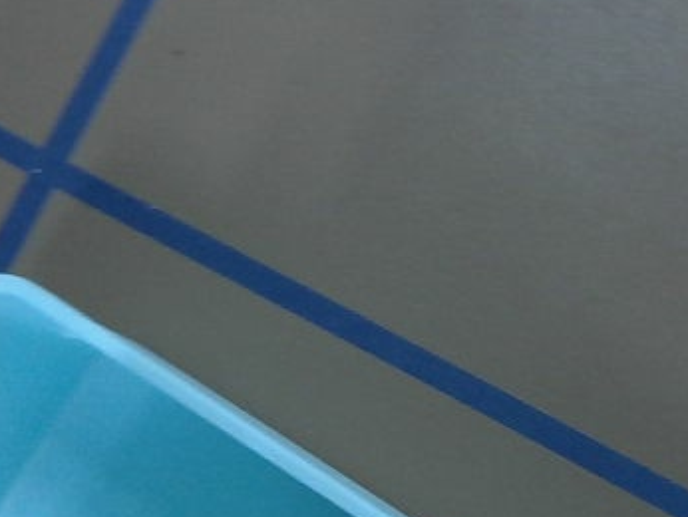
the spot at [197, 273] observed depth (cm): 30.7
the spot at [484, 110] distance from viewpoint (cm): 31.5
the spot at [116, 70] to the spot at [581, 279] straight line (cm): 17.3
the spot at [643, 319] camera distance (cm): 30.6
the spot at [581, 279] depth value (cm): 30.7
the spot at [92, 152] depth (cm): 31.2
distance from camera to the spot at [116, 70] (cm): 31.6
